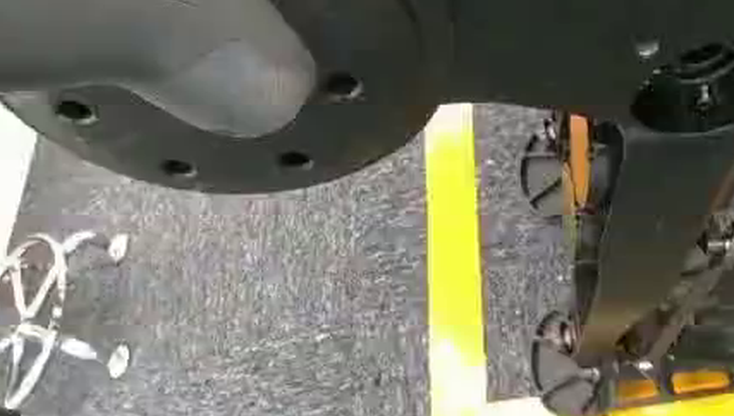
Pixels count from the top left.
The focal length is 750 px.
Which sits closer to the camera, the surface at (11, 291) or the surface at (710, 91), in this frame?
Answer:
The surface at (710, 91)
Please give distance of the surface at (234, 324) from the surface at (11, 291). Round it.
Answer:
Around 24 inches
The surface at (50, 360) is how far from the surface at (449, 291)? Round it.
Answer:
Around 29 inches
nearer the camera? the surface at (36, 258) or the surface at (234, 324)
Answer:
The surface at (234, 324)
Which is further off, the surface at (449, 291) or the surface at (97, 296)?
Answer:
The surface at (97, 296)
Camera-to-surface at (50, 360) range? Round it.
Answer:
Around 46 inches
